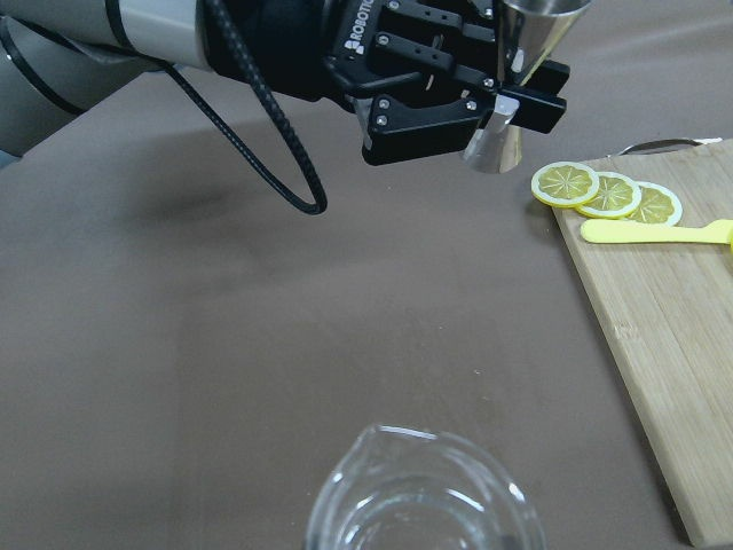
### Tell me how far into the scene pixel (81, 492) sits, measured from the camera. Give it in centimetres. No need to be exact.
38 centimeters

### How much farther from the camera is pixel (357, 356) than pixel (662, 501) (centimetres)? No need to be exact.
9 centimeters

### So how far is pixel (357, 356) from pixel (513, 383) (centimetres)? No need to be exact.
12 centimeters

### What's the distance from my viewpoint to pixel (505, 162) (centimetres)? No need to be exact.
31 centimeters

